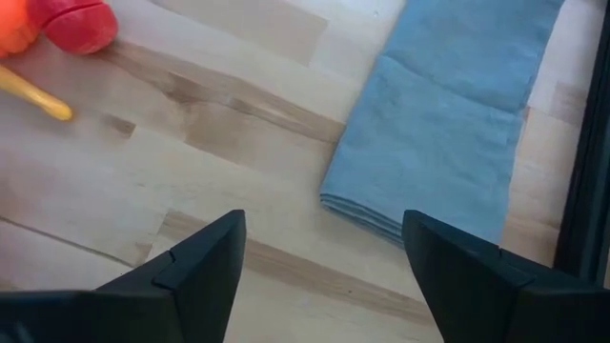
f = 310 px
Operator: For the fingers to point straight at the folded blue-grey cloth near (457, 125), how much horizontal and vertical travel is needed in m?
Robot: Jog 0.105 m to the right and 0.005 m up.
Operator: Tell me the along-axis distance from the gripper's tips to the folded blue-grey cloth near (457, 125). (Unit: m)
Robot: Something like 0.137 m.
